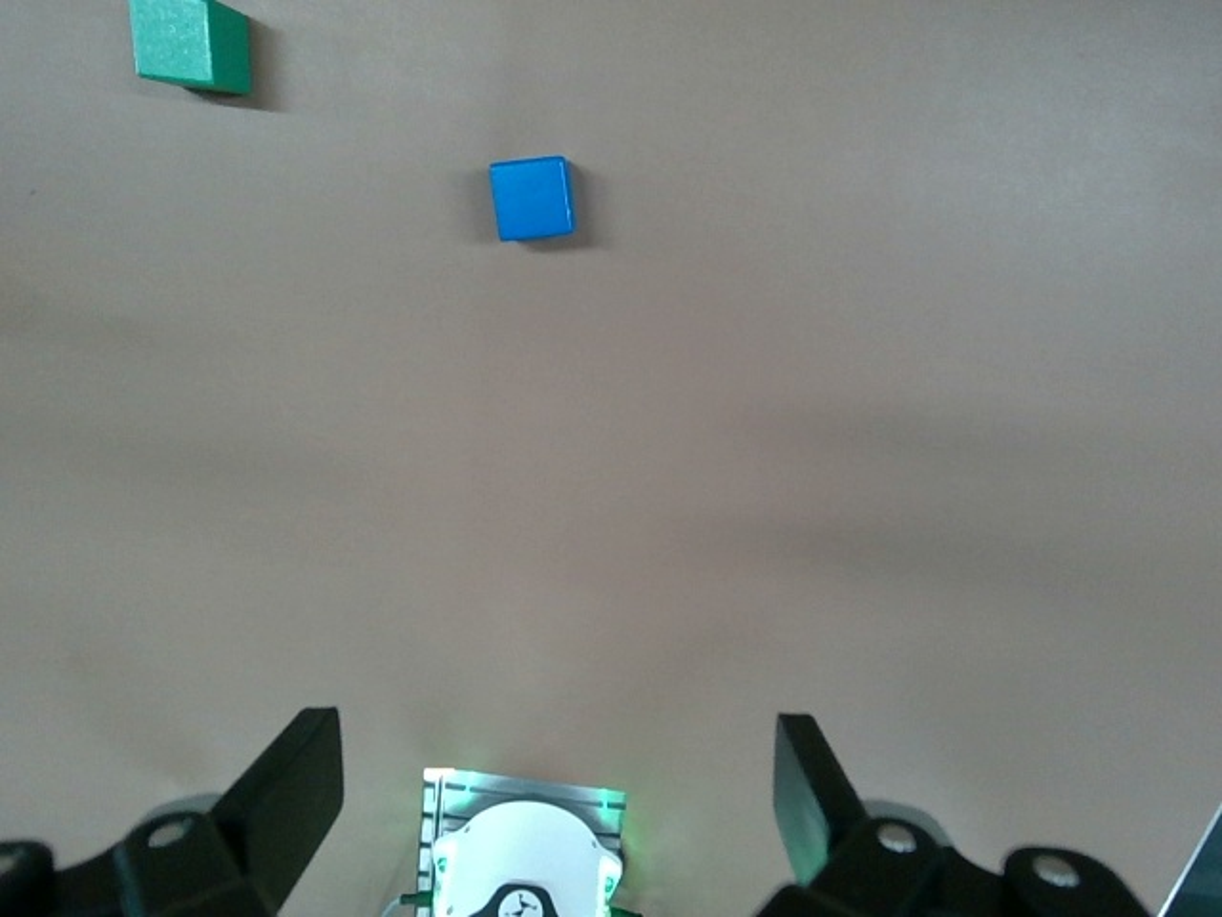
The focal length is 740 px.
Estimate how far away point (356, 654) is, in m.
0.666
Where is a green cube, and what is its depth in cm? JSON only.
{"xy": [191, 42], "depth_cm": 45.4}
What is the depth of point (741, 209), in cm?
53.4
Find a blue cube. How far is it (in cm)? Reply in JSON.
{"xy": [529, 199], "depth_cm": 48.6}
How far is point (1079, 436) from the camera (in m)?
0.590
